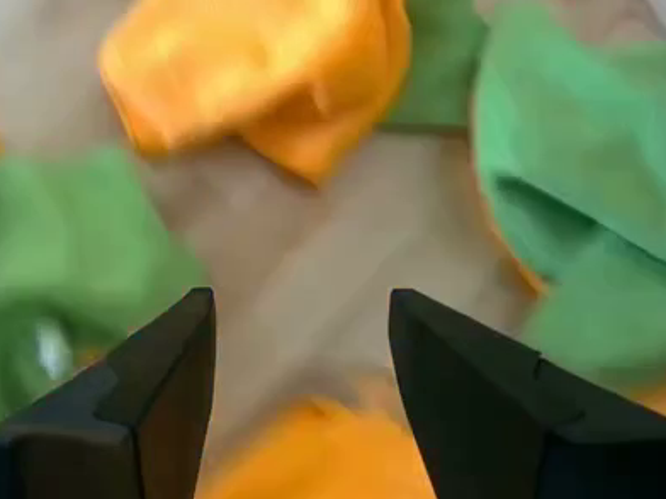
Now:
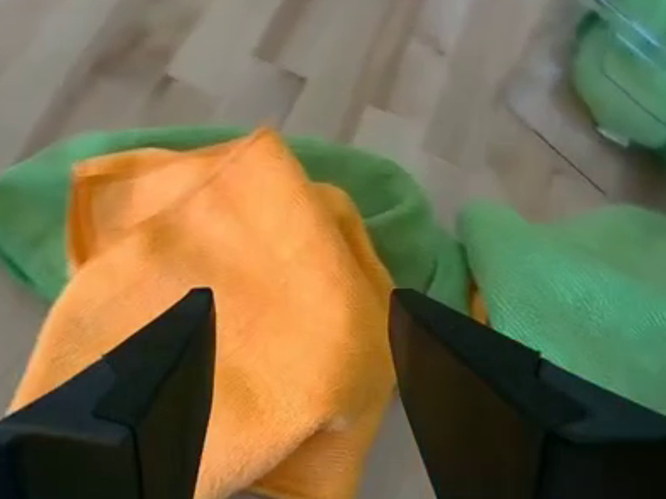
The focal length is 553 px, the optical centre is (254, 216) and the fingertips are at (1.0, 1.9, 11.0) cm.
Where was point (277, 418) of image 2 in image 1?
[276, 73]
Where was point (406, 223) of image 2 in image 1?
out of view
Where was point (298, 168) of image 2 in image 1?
out of view
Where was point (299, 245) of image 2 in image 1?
out of view
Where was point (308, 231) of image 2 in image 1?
out of view
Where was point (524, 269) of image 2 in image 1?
[528, 56]
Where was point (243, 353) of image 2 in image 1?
[269, 29]
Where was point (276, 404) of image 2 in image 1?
[277, 61]
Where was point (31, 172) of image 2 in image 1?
out of view
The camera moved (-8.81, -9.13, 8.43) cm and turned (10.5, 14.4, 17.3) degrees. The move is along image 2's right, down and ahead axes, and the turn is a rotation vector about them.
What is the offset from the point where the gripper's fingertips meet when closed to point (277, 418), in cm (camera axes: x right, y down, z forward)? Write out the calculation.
Match in image 1: (276, 73)
Lens distortion: small
Without the rotation = (276, 73) rotated by (-10.5, -14.4, -17.3) degrees = (110, 195)
Parallax in y = 195 - 418 = -223 px
Pixels from centre = 195 - 216 = -21 px
Depth = (focal length · move down - pixels from centre · move ahead) / parallax = (553 · (-9.13) - (-21) · 8.43) / (-223) = (-5048.89 - (-177.03)) / (-223) = -4871.86 / (-223) = 21.8 cm
Right of the camera = (x - centre x) · depth / focal length = (277 - 254) · 21.8 / 553 = 0.9 cm
Down from the camera = (y - centre y) · depth / focal length = (418 - 216) · 21.8 / 553 = 8.0 cm
Offset = (right, down, depth) - fingertips = (0.9, 8.0, 21.8) - (1.0, 1.9, 11.0) = (-0.1, 6.1, 10.8) cm
Between the fingers? no
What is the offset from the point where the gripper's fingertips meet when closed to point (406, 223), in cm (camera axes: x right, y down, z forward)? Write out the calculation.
Match in image 1: out of view, so can't triangulate
Depth by eye ≈ 29.0 cm
Right of the camera = (x - centre x) · depth / focal length = (406 - 254) · 29.0 / 553 = 8.0 cm
Down from the camera = (y - centre y) · depth / focal length = (223 - 216) · 29.0 / 553 = 0.4 cm
Offset = (right, down, depth) - fingertips = (8.0, 0.4, 29.0) - (1.0, 1.9, 11.0) = (7.0, -1.5, 18.0) cm
Between the fingers? no
